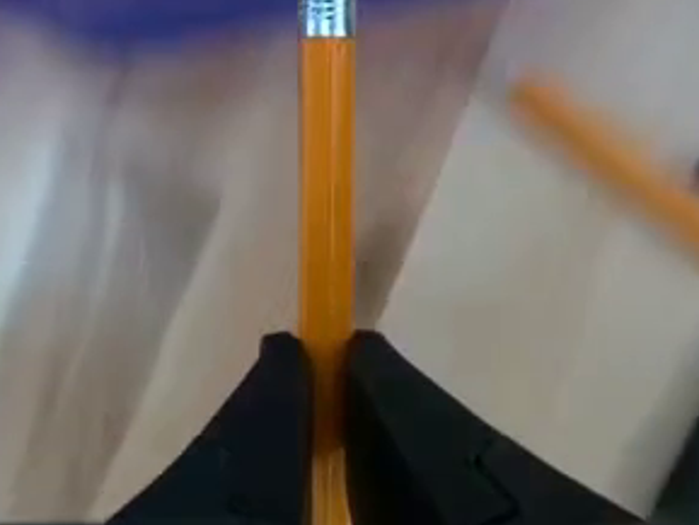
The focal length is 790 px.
The surface at x=276, y=458 is how far from the surface at x=431, y=436? Answer: ~0.6in
The orange pencil seen at x=327, y=233 or the surface at x=431, y=436: which one is nearer the camera? Answer: the surface at x=431, y=436
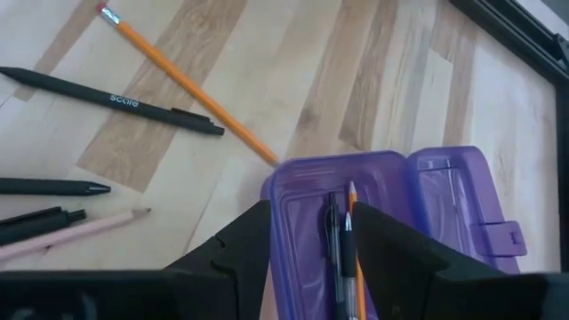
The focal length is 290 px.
The surface at x=372, y=277 is how far from the pen seen at x=348, y=259? Answer: ~6.5in
The surface at x=112, y=292 or the pen seen at x=348, y=259: which one is nearer the camera? Answer: the surface at x=112, y=292
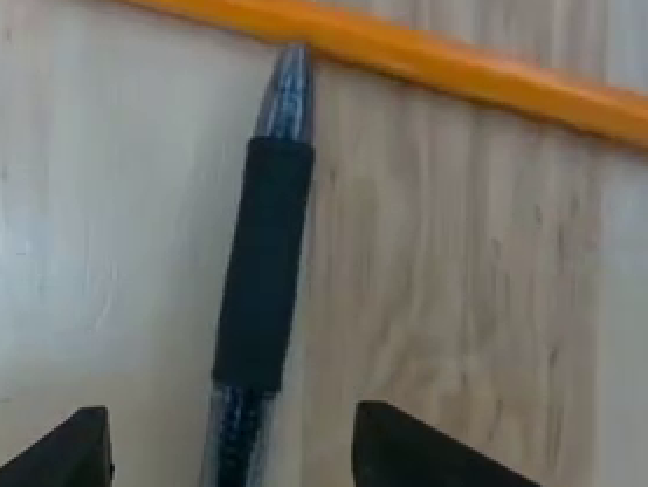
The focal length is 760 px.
The orange pencil seen at x=401, y=52 is how far from the black grip seen at x=251, y=326? Answer: ~2.0in
